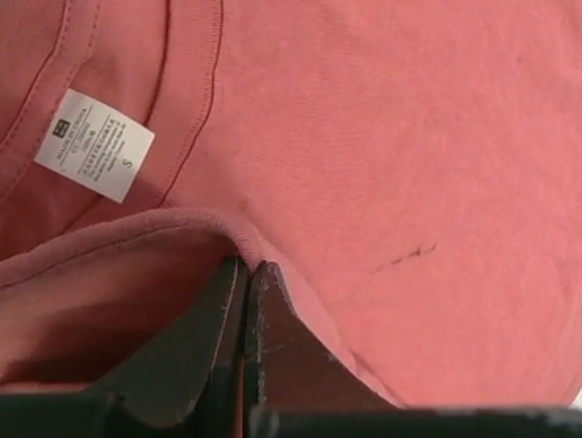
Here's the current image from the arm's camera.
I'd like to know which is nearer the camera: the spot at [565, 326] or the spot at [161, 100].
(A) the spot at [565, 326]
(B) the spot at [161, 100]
B
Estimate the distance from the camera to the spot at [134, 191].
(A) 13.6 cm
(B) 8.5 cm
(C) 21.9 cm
C
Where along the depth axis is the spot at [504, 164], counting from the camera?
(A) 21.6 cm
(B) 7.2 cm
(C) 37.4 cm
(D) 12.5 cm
C
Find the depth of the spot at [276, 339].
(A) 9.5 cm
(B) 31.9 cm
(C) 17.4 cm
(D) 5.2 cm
A
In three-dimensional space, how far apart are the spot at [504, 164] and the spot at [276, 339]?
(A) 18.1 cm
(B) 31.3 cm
B
